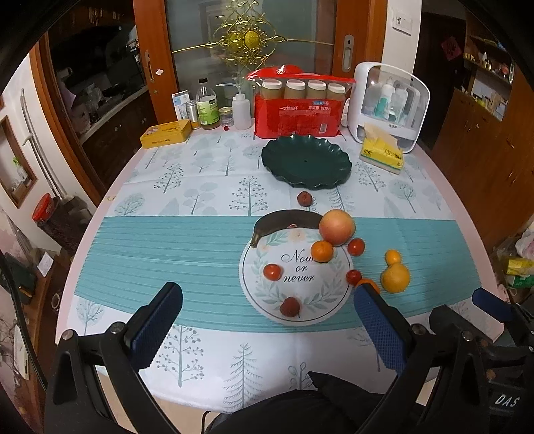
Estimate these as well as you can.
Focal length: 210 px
**Question:** Putting the yellow tissue pack and the dark banana in a lunchbox without changing their sideways order in the image, on which side does the dark banana end up: right or left?
**Answer:** left

**Question:** From which side of the photo should a sideways-moving cover start so that the dark banana stays visible longer than the yellow citrus, left or right?
**Answer:** right

**Question:** Starting at the camera, which would the arm touch after the shorter straight move, the yellow citrus or the yellow tissue pack?
**Answer:** the yellow citrus

**Question:** Which word should not go in the gap of 'in real life, the yellow tissue pack is ___ than the small mandarin at pixel [321, 251]', bigger or smaller?
**Answer:** smaller

**Question:** Suppose the yellow tissue pack were placed in the yellow citrus's spot. Would it appear smaller in the camera image than it does now?
**Answer:** no

**Question:** Is it a mistake to think the small mandarin at pixel [321, 251] is smaller in real life than the yellow tissue pack?
**Answer:** no

